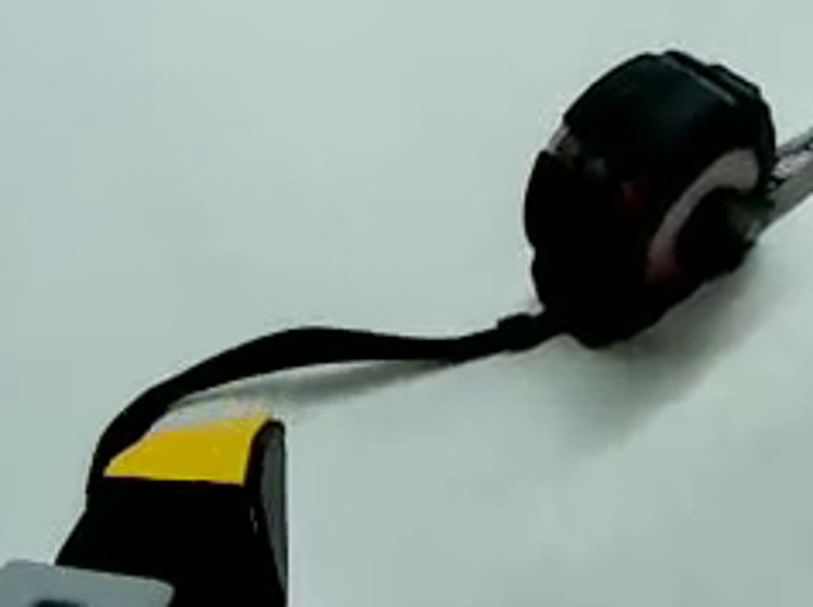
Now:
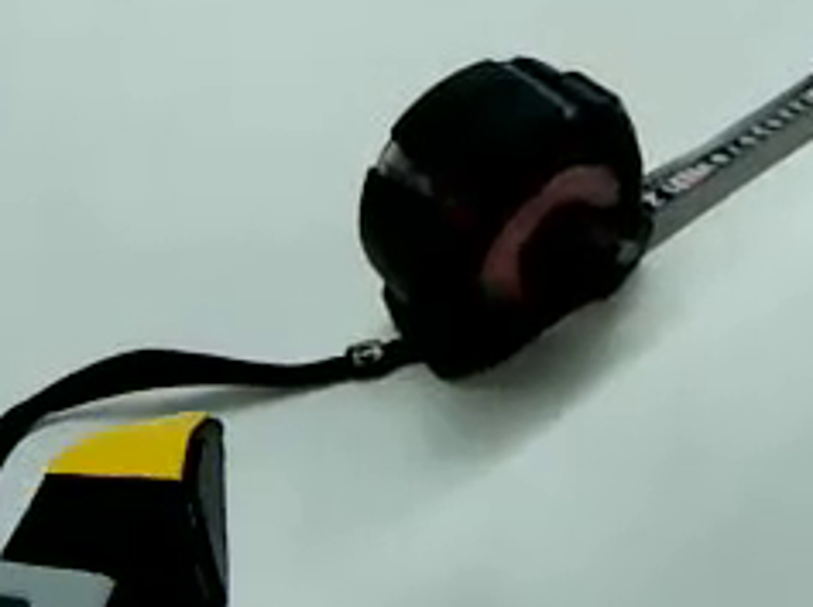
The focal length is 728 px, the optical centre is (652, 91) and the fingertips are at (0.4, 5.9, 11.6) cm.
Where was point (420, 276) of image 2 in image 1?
[582, 252]
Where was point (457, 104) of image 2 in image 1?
[630, 93]
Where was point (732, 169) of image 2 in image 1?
out of view
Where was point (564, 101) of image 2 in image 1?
[723, 91]
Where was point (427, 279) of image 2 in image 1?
[589, 256]
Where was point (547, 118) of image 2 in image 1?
[711, 107]
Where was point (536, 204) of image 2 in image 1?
[696, 187]
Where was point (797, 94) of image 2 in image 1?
out of view
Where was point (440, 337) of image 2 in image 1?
[587, 312]
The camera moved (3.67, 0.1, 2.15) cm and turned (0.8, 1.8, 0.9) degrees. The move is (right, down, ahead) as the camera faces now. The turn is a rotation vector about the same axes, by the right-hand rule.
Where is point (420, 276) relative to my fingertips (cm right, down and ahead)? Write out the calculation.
Same point in image 1: (582, 252)
Lens distortion: too large to triangulate
Depth by eye ≈ 17.9 cm
Right of the camera ≈ -6.1 cm
Down from the camera ≈ 4.8 cm
Offset = (right, down, depth) − fingertips = (-6.1, 4.8, 17.9) − (0.4, 5.9, 11.6) = (-6.5, -1.1, 6.3) cm
Between the fingers? no
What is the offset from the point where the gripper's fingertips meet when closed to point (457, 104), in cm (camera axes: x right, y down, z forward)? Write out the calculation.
Same point in image 1: (630, 93)
Lens distortion: small
Without the rotation = (630, 93) rotated by (-0.8, -1.8, -0.9) degrees = (607, 104)
Disparity in x = 607 − 457 = 150 px
Pixels from centre = 607 − 652 = -45 px
Depth = (focal length × move right − pixels from centre × move ahead) ÷ disparity = (728 × 3.67 − (-45) × 2.15) ÷ 150 = (2671.76 − (-96.75)) ÷ 150 = 2768.51 ÷ 150 = 18.5 cm
Right of the camera = (x − centre x) × depth ÷ focal length = (457 − 652) × 18.5 ÷ 728 = -5.0 cm
Down from the camera = (y − centre y) × depth ÷ focal length = (104 − 91) × 18.5 ÷ 728 = 0.3 cm
Offset = (right, down, depth) − fingertips = (-5.0, 0.3, 18.5) − (0.4, 5.9, 11.6) = (-5.4, -5.6, 6.9) cm
Between the fingers? no
